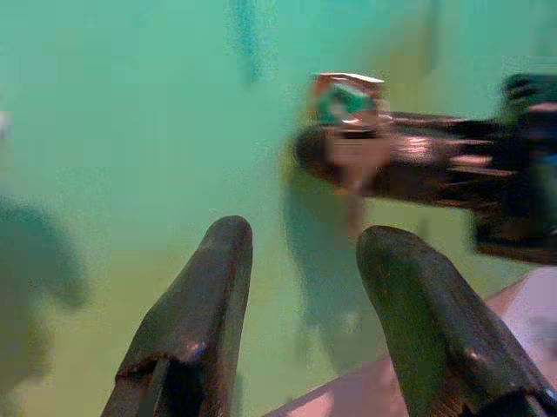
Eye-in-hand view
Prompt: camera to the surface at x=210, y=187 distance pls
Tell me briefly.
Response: I'd estimate 137 millimeters.

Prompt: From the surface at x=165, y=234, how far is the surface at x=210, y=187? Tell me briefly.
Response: Close to 25 millimeters.

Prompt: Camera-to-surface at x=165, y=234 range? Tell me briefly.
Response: Somewhere near 137 millimeters.

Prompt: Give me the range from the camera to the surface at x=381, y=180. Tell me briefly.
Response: It's 131 millimeters away.

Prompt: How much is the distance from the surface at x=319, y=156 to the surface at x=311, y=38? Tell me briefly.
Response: Straight line: 43 millimeters.

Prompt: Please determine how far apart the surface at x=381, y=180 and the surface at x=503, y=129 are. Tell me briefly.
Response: Somewhere around 41 millimeters.

